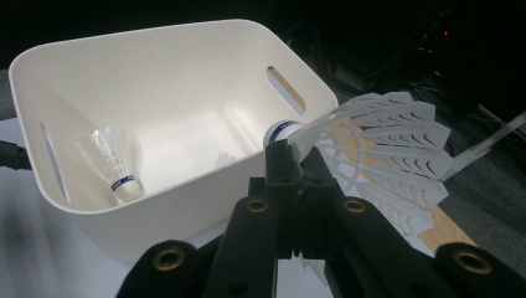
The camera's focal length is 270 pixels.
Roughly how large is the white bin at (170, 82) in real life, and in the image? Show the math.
True span ≈ 25.6 cm
Edges: (33, 167), (327, 87)
Span in pixels = √((327 − 33)² + (167 − 87)²) = 305 px
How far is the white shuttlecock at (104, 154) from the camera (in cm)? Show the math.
True span ≈ 7.7 cm
Edges: (98, 129), (115, 196)
Span in pixels = √((115 − 98)² + (196 − 129)²) = 69 px
Depth = focal length × true span / span in pixels = 270 × 7.7 / 69 = 30.1 cm
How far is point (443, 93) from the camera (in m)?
1.767
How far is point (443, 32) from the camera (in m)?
1.630
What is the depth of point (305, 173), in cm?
8.8
